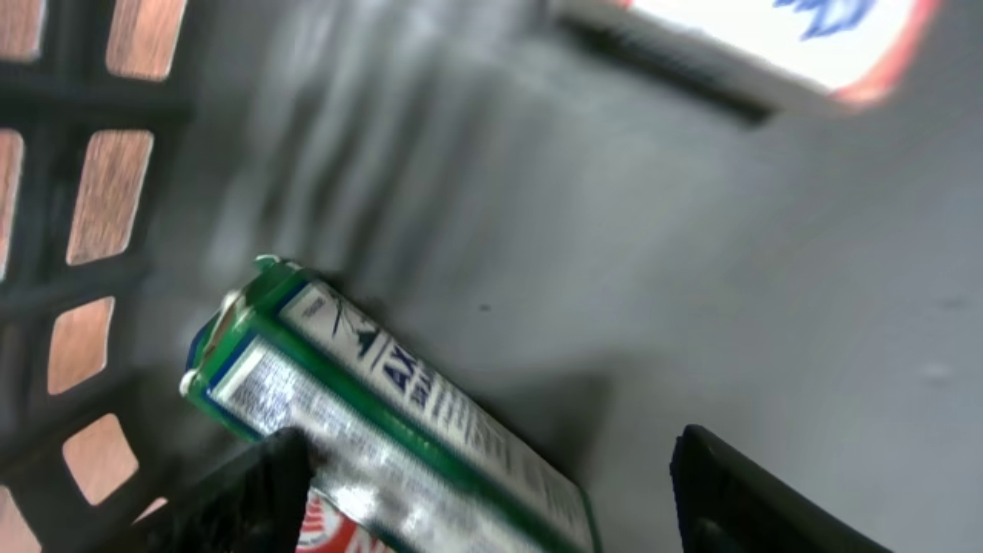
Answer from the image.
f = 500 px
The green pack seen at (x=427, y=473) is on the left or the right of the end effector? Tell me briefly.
To center on the green pack seen at (x=427, y=473), the arm must translate left.
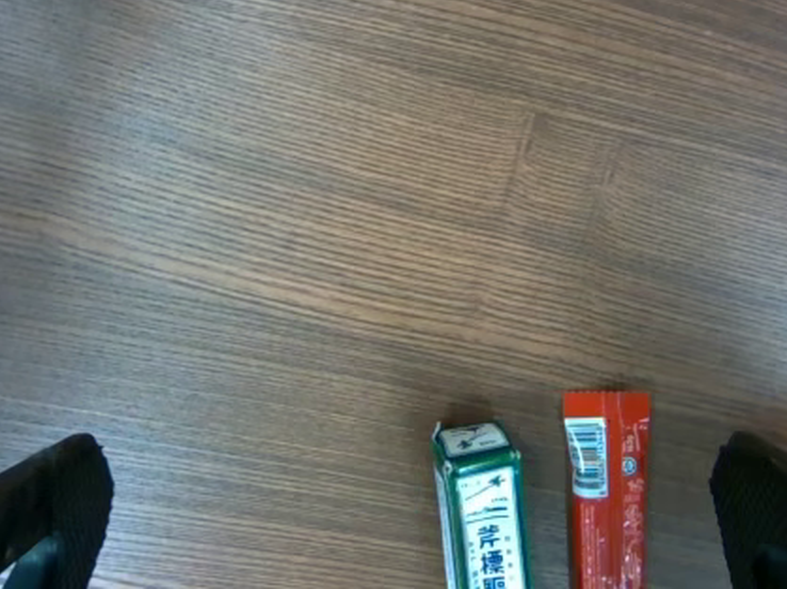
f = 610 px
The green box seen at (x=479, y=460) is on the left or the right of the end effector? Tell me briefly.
To center on the green box seen at (x=479, y=460), the arm must translate right.
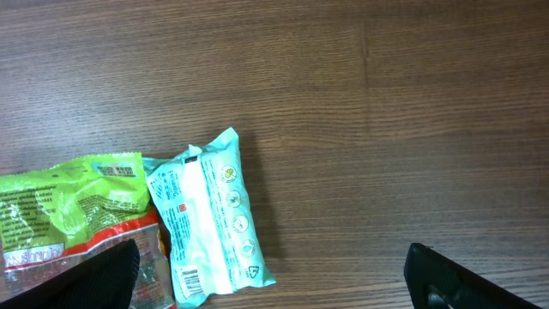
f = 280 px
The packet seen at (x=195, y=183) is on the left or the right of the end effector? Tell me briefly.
To center on the packet seen at (x=195, y=183), the arm must translate left.
